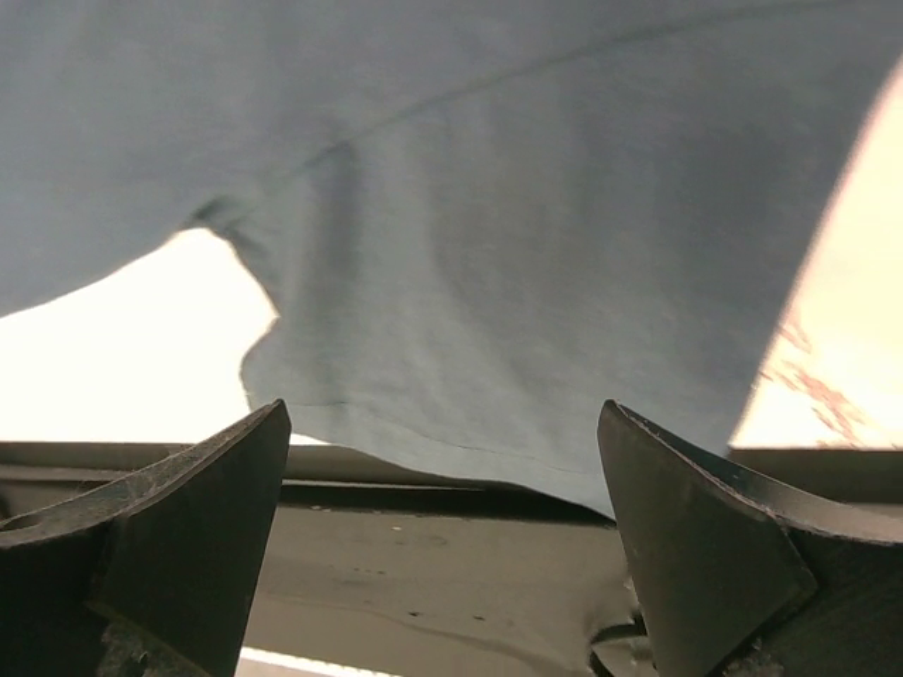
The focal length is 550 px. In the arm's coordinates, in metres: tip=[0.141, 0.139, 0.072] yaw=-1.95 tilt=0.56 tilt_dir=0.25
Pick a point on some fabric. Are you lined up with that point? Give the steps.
Fabric: at (510, 215)
Spot straight below the gripper: (503, 328)
Gap right in the picture: about 0.000 m
Gap up in the picture: about 0.042 m
Picture right, in the arm's axes = (cos(yaw), sin(yaw)) = (cos(-1.95), sin(-1.95)) = (-0.370, -0.929)
Picture up, in the arm's axes = (-sin(yaw), cos(yaw)) = (0.929, -0.370)
Move = gap right * picture right + gap up * picture up = 0.000 * (-0.370, -0.929) + 0.042 * (0.929, -0.370) = (0.039, -0.016) m
Target = tip + move = (0.141, 0.139) + (0.039, -0.016) = (0.180, 0.123) m
Distance to move = sqrt(0.039^2 + (-0.016)^2) = 0.042 m
Lined up (within 0.02 m)? 0.042 >= 0.02, so no
